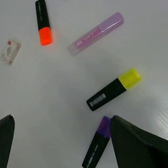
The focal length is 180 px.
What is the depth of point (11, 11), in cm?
44.2
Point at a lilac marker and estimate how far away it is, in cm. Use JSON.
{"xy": [96, 34], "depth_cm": 34.1}
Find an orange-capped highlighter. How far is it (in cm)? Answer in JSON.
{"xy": [43, 22], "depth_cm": 38.5}
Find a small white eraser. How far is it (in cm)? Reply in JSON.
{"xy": [9, 52], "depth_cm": 41.7}
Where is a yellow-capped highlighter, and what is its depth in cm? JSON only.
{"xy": [114, 89], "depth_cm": 31.7}
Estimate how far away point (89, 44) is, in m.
0.351
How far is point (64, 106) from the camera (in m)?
0.367
